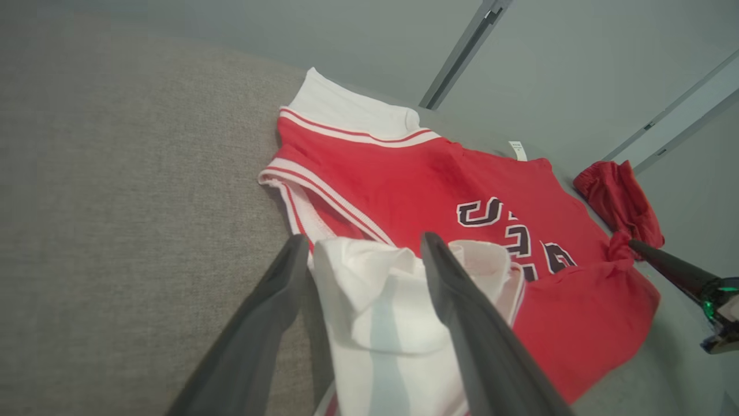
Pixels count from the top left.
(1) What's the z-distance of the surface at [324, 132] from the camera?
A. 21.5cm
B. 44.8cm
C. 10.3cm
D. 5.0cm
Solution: A
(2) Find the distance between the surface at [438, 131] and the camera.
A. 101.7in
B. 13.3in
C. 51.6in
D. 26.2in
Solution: B
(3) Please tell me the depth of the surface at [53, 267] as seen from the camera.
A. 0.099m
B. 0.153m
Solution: A
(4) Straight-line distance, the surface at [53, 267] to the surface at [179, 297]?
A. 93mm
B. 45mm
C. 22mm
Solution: B
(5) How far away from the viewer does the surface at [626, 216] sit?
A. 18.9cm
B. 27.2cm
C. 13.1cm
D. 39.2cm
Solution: D
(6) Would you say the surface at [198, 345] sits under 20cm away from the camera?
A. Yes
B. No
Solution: A
